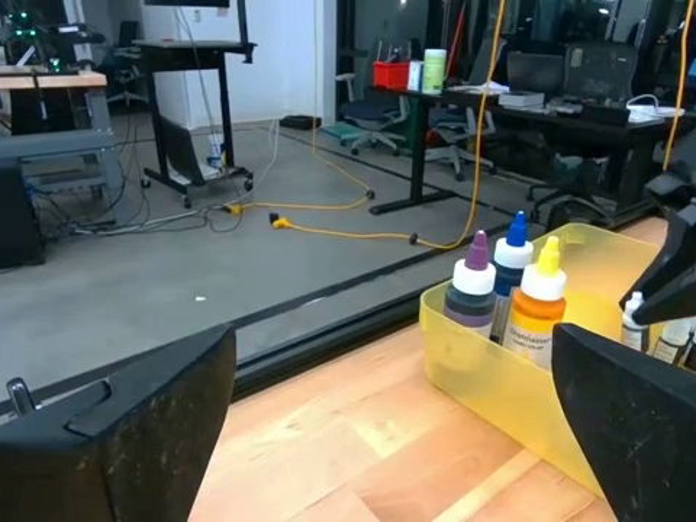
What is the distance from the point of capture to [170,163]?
312.2 cm

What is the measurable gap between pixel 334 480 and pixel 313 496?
0.63 inches

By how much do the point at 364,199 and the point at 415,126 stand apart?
60.1 cm

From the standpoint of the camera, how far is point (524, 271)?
12.48 inches

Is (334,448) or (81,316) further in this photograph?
(81,316)

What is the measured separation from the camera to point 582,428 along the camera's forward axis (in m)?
0.092

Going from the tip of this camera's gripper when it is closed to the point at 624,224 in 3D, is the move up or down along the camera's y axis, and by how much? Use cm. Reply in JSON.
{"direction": "up", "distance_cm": 7.3}

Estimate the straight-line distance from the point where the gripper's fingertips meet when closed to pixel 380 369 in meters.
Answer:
0.269

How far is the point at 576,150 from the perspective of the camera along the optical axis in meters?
2.619

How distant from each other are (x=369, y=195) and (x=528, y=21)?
1.686 metres

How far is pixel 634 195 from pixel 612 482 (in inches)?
89.51

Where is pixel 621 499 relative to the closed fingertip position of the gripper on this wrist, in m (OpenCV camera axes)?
(0.037, 0.022, -0.028)

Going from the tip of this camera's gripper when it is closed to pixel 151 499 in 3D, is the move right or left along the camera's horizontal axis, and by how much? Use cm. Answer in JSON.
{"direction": "left", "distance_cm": 4.2}

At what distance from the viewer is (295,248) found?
8.287 feet

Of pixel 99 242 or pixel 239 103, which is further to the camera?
pixel 239 103

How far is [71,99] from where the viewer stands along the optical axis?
2258 millimetres

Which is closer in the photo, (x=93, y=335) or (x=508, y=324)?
(x=508, y=324)

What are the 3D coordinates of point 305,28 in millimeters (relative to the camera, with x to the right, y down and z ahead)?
(-382, -2077, 4197)

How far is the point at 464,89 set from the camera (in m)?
2.228

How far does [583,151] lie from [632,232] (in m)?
2.209

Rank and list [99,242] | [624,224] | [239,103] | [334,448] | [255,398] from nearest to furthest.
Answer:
[334,448], [255,398], [624,224], [99,242], [239,103]

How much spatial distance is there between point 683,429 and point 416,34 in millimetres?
4041

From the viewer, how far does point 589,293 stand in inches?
18.96

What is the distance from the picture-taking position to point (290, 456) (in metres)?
0.292

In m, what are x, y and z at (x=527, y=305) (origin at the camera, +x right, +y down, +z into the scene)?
(0.116, 0.029, 0.303)

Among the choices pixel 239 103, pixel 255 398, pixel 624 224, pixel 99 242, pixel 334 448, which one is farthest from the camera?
pixel 239 103

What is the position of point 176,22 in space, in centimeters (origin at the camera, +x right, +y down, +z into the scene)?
(-121.9, -169.2, 333.7)
